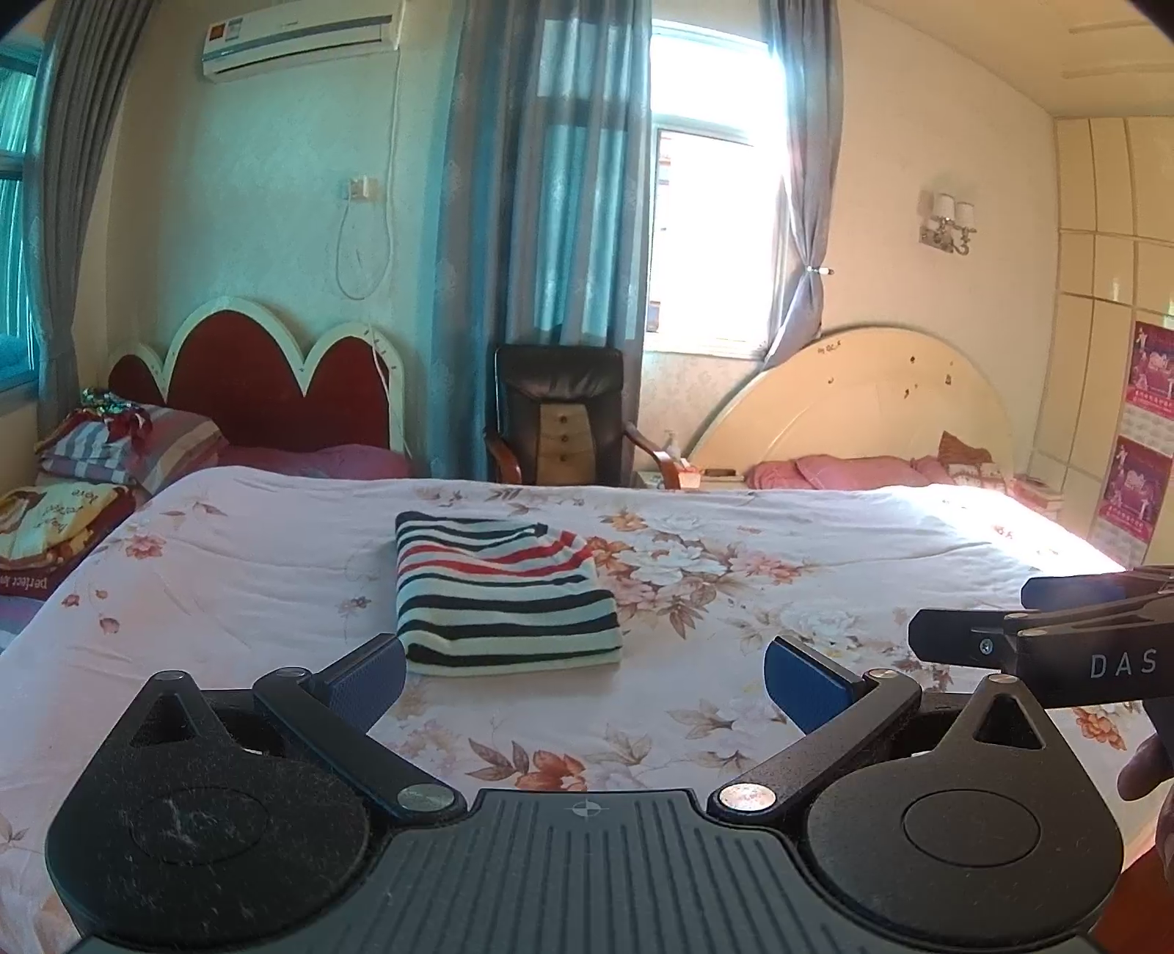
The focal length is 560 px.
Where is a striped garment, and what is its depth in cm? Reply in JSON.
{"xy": [502, 590], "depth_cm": 59.2}
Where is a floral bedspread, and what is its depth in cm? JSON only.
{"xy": [734, 580], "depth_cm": 73.3}
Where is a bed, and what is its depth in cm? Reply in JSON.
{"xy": [221, 557], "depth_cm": 66.0}
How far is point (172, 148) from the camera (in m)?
1.53
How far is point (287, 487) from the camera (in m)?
0.90
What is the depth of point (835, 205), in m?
1.94
